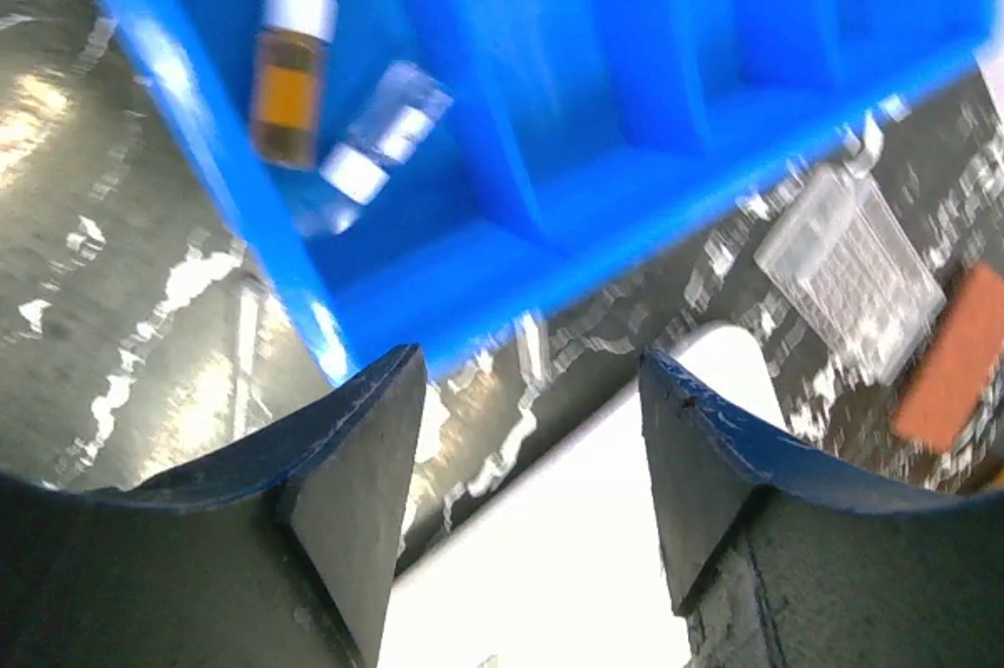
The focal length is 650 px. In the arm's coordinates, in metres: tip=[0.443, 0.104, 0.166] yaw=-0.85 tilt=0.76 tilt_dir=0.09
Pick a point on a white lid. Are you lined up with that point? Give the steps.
White lid: at (303, 9)
Spot straight below the gripper: (362, 236)
Error right in the image ≈ -0.020 m
Error up in the image ≈ 0.086 m
Image right, in the arm's axes = (cos(yaw), sin(yaw)) = (cos(-0.85), sin(-0.85)) = (0.660, -0.751)
Image up, in the arm's axes = (-sin(yaw), cos(yaw)) = (0.751, 0.660)
Move = error right × image right + error up × image up = -0.020 × (0.660, -0.751) + 0.086 × (0.751, 0.660) = (0.051, 0.072) m
New position = tip + move = (0.443, 0.104) + (0.051, 0.072) = (0.494, 0.176) m
Length of the move = √(0.051² + 0.072²) = 0.088 m
Lined up (within 0.02 m)? 0.088 ≥ 0.02, so no
